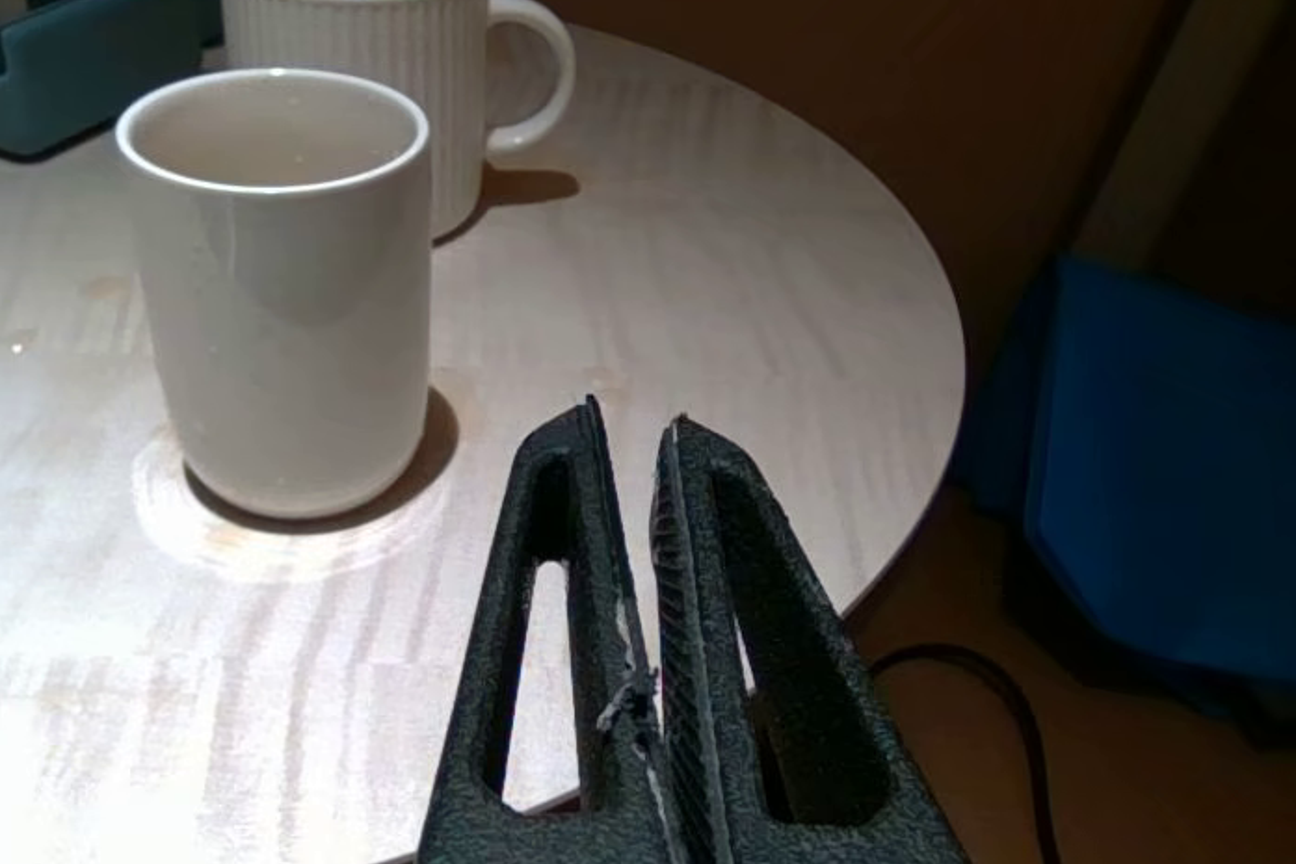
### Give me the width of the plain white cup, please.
Approximately 3 inches

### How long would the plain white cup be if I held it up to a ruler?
Approximately 5 inches

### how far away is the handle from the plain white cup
Approximately 9 inches

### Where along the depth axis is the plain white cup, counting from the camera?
Approximately 10 inches

